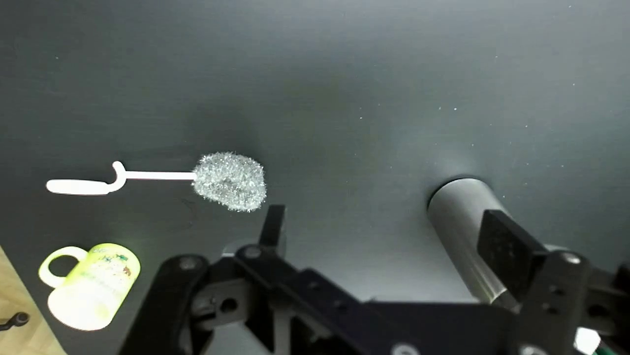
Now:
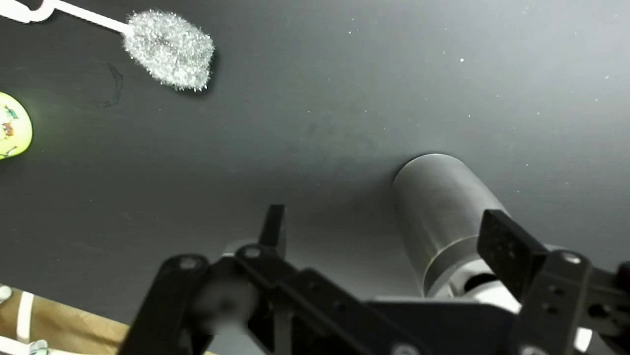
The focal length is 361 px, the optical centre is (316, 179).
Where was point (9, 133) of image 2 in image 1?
[129, 273]
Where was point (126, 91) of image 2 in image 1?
[201, 212]
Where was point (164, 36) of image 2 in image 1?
[228, 180]
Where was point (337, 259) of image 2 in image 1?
[401, 269]
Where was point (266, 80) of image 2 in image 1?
[306, 171]
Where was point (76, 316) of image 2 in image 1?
hidden
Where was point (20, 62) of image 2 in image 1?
[111, 219]
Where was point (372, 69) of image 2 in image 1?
[387, 138]
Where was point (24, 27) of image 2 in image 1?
[105, 197]
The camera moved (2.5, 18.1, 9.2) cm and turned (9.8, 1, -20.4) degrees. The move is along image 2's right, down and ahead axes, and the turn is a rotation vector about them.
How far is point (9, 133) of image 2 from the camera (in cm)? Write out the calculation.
Same point in image 1: (129, 273)
Lens distortion: small
With the camera's turn undone = (129, 273) rotated by (-9.8, -1, 20.4) degrees = (79, 264)
Shift in y = 264 - 133 = 131 px
Pixels from centre = 264 - 179 = 85 px
Depth = (focal length * move down - pixels from centre * move ahead) / shift = (361 * 18.1 - 85 * 9.2) / 131 = (6534.1 - 782) / 131 = 5752.1 / 131 = 43.9 cm
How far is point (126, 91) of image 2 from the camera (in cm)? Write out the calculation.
Same point in image 1: (201, 212)
Lens distortion: small
With the camera's turn undone = (201, 212) rotated by (-9.8, -1, 20.4) degrees = (176, 230)
Shift in y = 230 - 91 = 139 px
Pixels from centre = 230 - 179 = 51 px
Depth = (focal length * move down - pixels from centre * move ahead) / shift = (361 * 18.1 - 51 * 9.2) / 139 = (6534.1 - 469.2) / 139 = 6064.9 / 139 = 43.6 cm
